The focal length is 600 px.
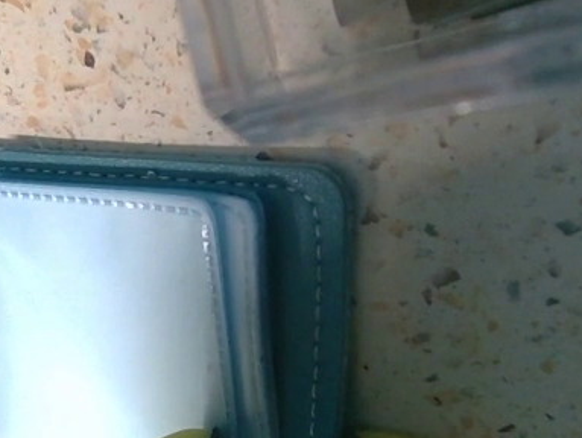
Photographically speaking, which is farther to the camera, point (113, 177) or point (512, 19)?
point (113, 177)

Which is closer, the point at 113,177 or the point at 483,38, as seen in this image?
the point at 483,38

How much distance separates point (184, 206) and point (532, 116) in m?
0.044

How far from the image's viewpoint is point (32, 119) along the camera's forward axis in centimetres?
9.3

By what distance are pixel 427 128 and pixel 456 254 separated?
0.017m

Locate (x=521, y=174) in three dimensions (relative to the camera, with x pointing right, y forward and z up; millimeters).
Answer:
(27, 71, 5)

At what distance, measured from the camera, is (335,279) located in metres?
0.079

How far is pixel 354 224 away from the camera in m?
0.080

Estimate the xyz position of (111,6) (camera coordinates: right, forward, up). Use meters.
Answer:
(-0.025, 0.083, 0.029)

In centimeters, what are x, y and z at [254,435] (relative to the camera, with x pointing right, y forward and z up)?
(-0.5, 8.5, -3.1)

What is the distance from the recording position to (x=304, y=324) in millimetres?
81

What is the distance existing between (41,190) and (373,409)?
5.9cm

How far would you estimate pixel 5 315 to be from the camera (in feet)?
0.319

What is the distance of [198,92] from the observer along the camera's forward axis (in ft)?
0.269

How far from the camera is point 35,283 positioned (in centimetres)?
9.2

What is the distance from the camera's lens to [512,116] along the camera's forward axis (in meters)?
0.070

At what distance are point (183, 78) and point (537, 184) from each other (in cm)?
4.8

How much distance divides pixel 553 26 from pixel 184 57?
1.80 inches

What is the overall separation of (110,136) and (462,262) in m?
0.054

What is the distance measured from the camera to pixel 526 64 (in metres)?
0.068
